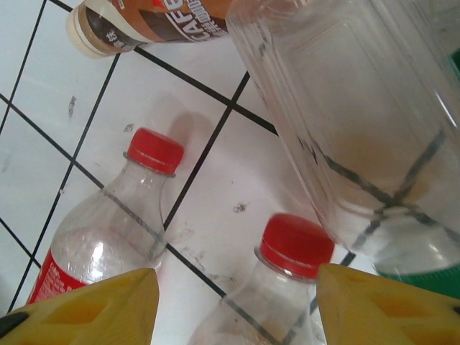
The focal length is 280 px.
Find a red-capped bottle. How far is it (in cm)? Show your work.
Pixel: (109, 237)
Endpoints: (72, 210), (165, 247)
Apparent size = √((165 − 72)² + (247 − 210)²) = 100 px
True size ≈ 5.9 cm
Distance from the camera = focal length × true size / apparent size = 280 × 5.9 / 100 = 16.5 cm
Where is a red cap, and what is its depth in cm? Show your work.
Pixel: (296, 244)
Endpoints: (264, 231), (329, 260)
Apparent size = √((329 − 264)² + (260 − 231)²) = 71 px
True size ≈ 2.8 cm
Distance from the camera = focal length × true size / apparent size = 280 × 2.8 / 71 = 11.0 cm
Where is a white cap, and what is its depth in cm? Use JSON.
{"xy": [75, 34], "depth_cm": 17.8}
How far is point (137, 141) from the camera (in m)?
0.158
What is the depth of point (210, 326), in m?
0.176
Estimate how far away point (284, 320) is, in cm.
15.7
